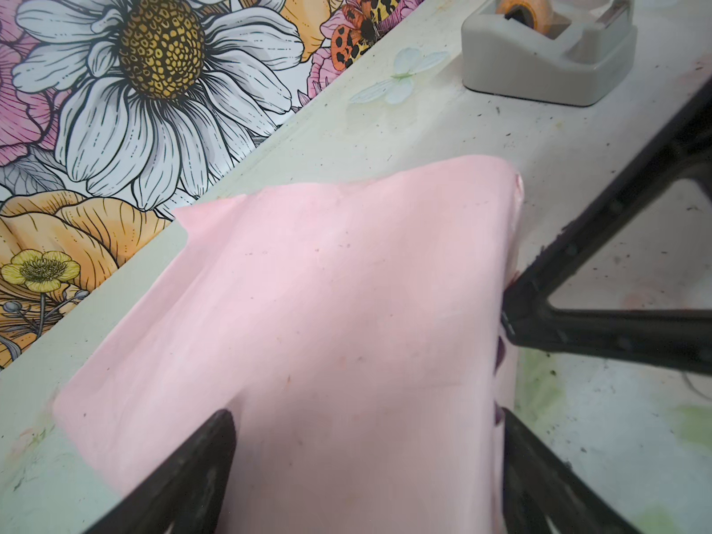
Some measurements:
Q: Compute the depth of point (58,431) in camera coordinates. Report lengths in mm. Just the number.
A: 265
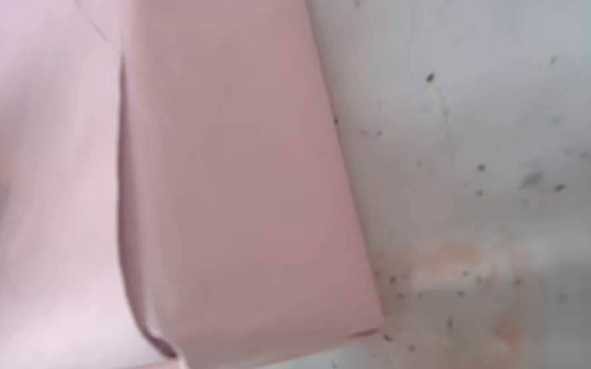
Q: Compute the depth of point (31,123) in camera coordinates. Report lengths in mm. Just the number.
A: 111
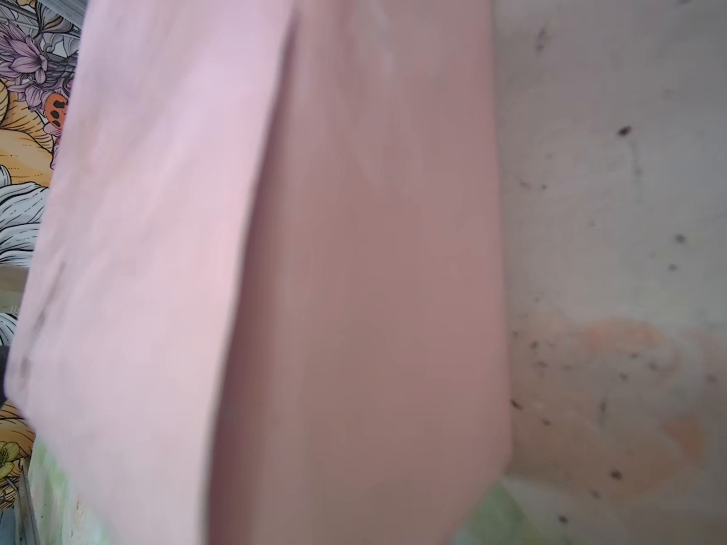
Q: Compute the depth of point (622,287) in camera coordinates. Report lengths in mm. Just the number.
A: 73
